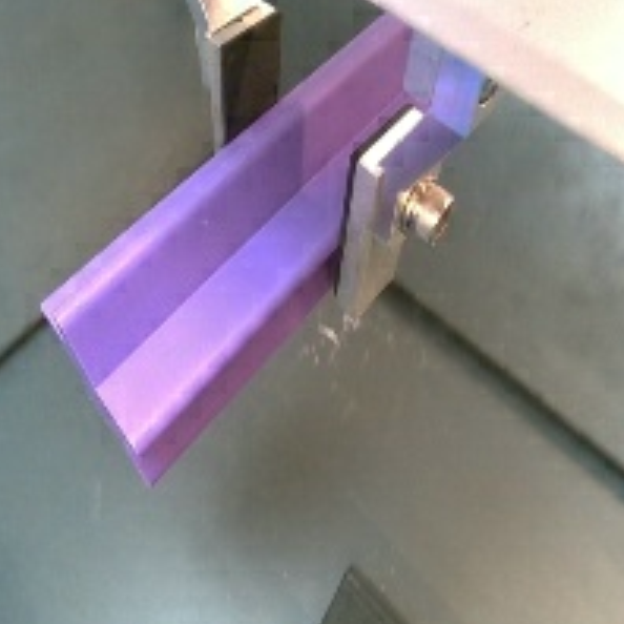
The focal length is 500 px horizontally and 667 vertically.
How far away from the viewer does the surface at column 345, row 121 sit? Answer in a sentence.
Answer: Looking through the camera, the surface at column 345, row 121 is about 167 mm away.
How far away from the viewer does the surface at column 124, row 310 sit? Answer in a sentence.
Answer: Looking through the camera, the surface at column 124, row 310 is about 114 mm away.
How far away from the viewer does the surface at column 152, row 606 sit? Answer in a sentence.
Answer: Looking through the camera, the surface at column 152, row 606 is about 217 mm away.
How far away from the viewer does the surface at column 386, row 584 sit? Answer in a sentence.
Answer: Looking through the camera, the surface at column 386, row 584 is about 225 mm away.
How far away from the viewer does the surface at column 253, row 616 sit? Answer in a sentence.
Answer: Looking through the camera, the surface at column 253, row 616 is about 217 mm away.
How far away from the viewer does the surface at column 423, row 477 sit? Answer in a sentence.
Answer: Looking through the camera, the surface at column 423, row 477 is about 249 mm away.
